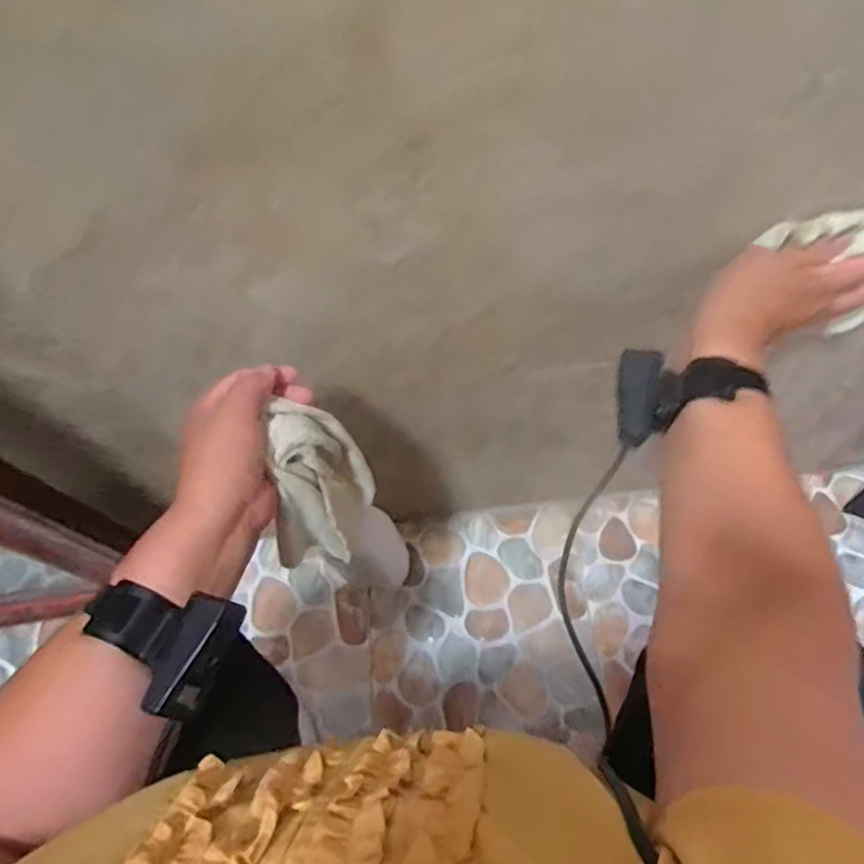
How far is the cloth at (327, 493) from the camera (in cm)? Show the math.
Endpoints: (319, 408), (337, 565)
Actual size ≈ 12.8 cm
Apparent size = sqrt((337 - 319)^2 + (565 - 408)^2) = 158 px
Focal length ≈ 660 px
Depth = focal length * actual size / apparent size = 660 * 12.8 / 158 = 53.5 cm
